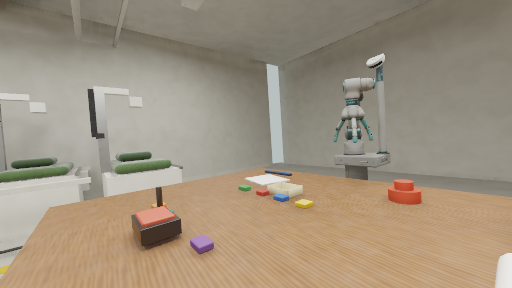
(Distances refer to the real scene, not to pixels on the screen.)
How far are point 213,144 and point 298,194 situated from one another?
17.277 ft

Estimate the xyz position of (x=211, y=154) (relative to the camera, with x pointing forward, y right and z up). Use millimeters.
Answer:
(6081, -1306, -308)

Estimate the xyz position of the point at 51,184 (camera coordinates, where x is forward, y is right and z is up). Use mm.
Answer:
(2383, -2352, -466)

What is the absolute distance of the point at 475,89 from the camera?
4.01 m

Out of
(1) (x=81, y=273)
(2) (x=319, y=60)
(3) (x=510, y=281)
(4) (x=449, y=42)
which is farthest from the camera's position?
(2) (x=319, y=60)

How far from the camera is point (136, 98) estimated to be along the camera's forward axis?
325.7 cm

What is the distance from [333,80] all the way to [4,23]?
7261 millimetres

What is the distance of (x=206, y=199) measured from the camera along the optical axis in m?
1.12

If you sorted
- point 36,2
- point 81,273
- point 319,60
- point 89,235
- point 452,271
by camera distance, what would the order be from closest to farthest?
point 452,271 < point 81,273 < point 89,235 < point 36,2 < point 319,60

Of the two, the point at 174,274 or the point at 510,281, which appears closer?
the point at 510,281

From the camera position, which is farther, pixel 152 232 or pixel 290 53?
pixel 290 53

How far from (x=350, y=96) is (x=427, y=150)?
4.90 m

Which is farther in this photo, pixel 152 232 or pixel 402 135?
pixel 402 135

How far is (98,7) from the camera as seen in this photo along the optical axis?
3.99m

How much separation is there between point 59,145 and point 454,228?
18.433 feet

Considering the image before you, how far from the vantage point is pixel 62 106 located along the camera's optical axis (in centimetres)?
408.8

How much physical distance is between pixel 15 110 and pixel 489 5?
346.25 inches

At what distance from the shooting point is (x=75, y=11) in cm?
325.7

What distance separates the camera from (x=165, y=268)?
1.729 ft

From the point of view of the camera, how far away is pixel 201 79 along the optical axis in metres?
5.92

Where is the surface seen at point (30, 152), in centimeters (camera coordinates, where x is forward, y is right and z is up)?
(380.9, -414.6, -15.6)

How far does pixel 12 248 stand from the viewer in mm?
2321

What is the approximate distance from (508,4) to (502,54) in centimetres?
84.2
